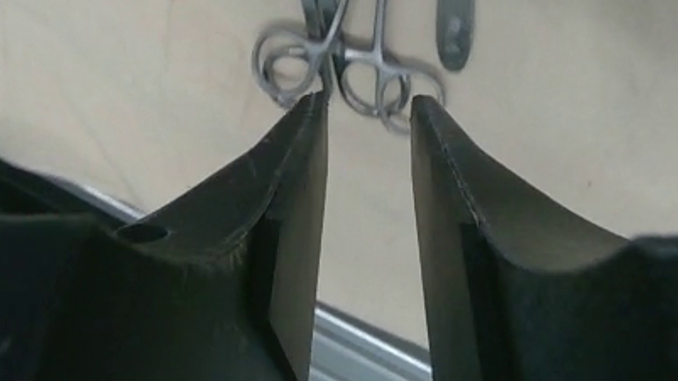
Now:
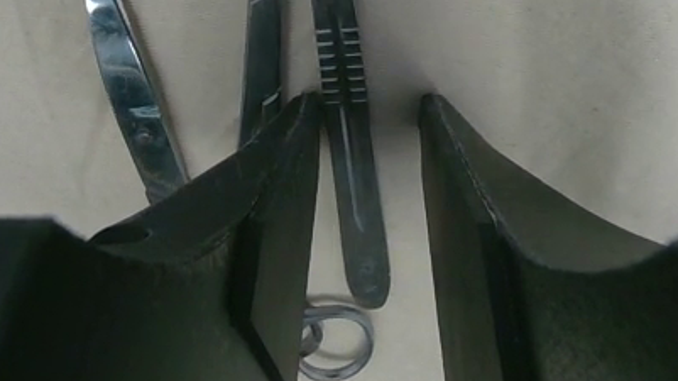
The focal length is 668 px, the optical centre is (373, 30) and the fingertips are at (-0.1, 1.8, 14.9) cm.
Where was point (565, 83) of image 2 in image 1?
out of view
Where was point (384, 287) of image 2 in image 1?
[465, 50]
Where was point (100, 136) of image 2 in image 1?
out of view
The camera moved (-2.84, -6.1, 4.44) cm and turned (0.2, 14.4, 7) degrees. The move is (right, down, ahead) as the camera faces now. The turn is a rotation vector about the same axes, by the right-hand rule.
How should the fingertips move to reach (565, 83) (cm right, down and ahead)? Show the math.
Match in image 1: out of view, so can't triangulate
Estimated depth ≈ 14.3 cm
Right of the camera = (x - centre x) · depth / focal length = (565 - 373) · 14.3 / 668 = 4.1 cm
Down from the camera = (y - centre y) · depth / focal length = (83 - 30) · 14.3 / 668 = 1.1 cm
From the fingertips = (right, down, depth) - fingertips = (4.1, 1.1, 14.3) - (-0.1, 1.8, 14.9) = (4.2, -0.7, -0.6) cm
Between the fingers? maybe
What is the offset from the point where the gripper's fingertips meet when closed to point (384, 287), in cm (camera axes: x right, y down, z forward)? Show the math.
Match in image 1: (465, 50)
Lens distortion: small
Corrected for the turn = (465, 50) rotated by (-0.2, -14.4, -7) degrees = (299, 51)
Parallax in y = 51 - 287 = -236 px
Pixels from centre = 51 - 30 = 21 px
Depth = (focal length · move down - pixels from centre · move ahead) / parallax = (668 · (-6.1) - 21 · 4.44) / (-236) = (-4074.8 - 93.24) / (-236) = -4168.04 / (-236) = 17.7 cm
Right of the camera = (x - centre x) · depth / focal length = (384 - 373) · 17.7 / 668 = 0.3 cm
Down from the camera = (y - centre y) · depth / focal length = (287 - 30) · 17.7 / 668 = 6.8 cm
From the fingertips = (right, down, depth) - fingertips = (0.3, 6.8, 17.7) - (-0.1, 1.8, 14.9) = (0.4, 5.0, 2.8) cm
Between the fingers? no
